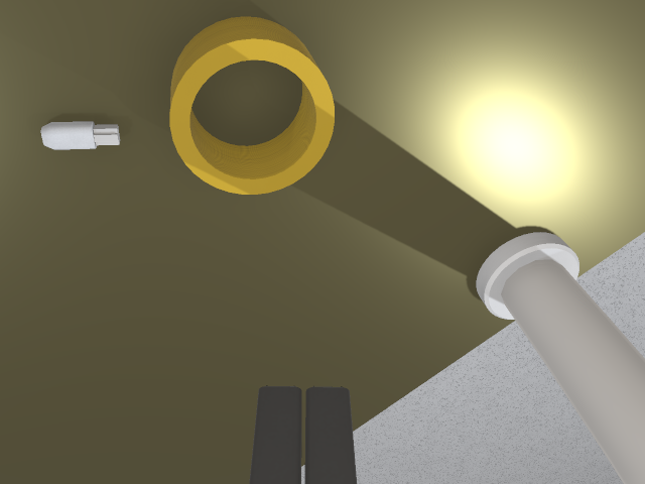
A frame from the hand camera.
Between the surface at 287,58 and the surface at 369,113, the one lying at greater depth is the surface at 369,113.
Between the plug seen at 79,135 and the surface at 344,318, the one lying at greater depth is the surface at 344,318.
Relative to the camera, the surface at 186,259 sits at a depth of 43.1 cm.
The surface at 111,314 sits 44.7 cm from the camera.
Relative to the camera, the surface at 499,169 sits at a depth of 44.3 cm.
